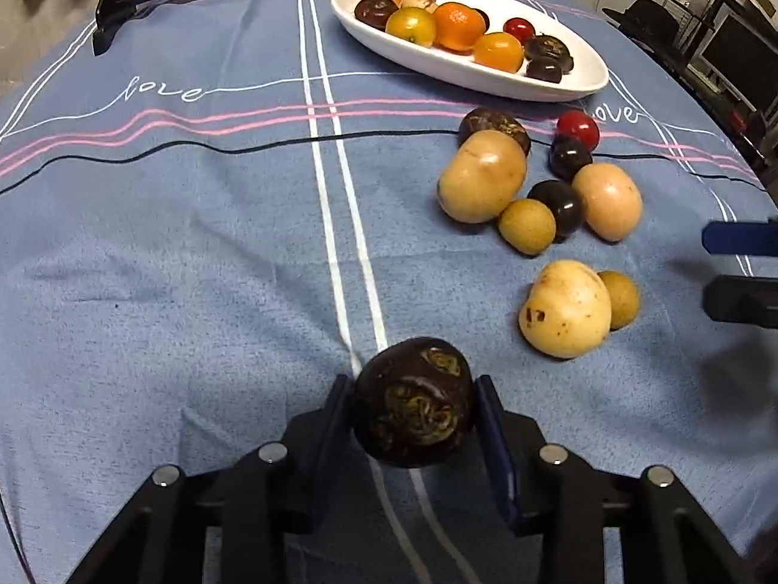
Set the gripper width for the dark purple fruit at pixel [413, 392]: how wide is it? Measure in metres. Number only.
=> 0.036
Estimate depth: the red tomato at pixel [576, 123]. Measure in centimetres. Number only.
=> 21.0
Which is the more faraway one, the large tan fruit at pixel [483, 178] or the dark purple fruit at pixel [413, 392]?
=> large tan fruit
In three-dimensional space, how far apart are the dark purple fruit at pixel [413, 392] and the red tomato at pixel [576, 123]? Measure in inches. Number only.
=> 8.1
